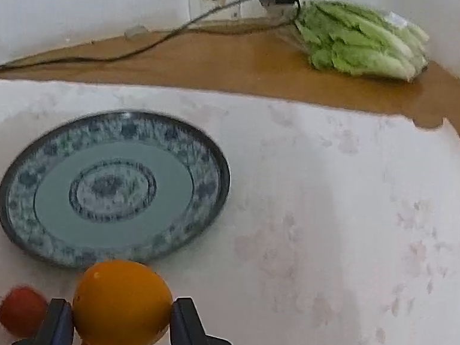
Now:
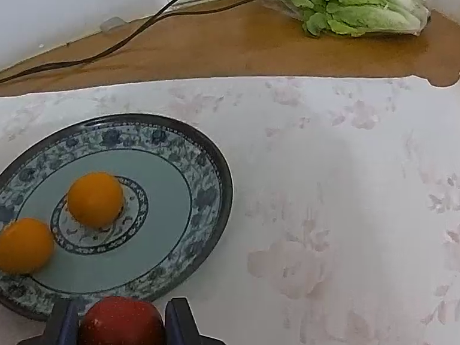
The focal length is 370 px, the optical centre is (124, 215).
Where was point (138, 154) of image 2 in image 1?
[151, 146]
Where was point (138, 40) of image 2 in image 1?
[158, 49]
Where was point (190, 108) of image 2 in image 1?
[199, 115]
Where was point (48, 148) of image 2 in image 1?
[72, 131]
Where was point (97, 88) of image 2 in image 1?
[117, 86]
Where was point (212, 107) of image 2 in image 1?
[219, 117]
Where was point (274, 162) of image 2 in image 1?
[266, 169]
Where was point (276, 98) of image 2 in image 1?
[275, 118]
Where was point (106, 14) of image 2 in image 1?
[132, 20]
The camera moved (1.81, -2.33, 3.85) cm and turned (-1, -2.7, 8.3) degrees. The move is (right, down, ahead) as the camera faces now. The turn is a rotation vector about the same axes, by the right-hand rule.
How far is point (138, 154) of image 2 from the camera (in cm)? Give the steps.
Same point in image 1: (151, 146)
Lens distortion: small
Without the rotation = (151, 146) rotated by (1, 2.7, -8.3) degrees = (158, 135)
Disparity in x = 158 - 138 = 20 px
Pixels from centre = 158 - 124 = 34 px
Depth = (focal length · move right - pixels from centre · move ahead) / disparity = (370 · 1.81 - 34 · 3.85) / 20 = (669.7 - 130.9) / 20 = 538.8 / 20 = 26.9 cm
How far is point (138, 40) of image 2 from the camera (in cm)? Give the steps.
Same point in image 1: (158, 49)
Lens distortion: too large to triangulate
Estimated depth ≈ 44.2 cm
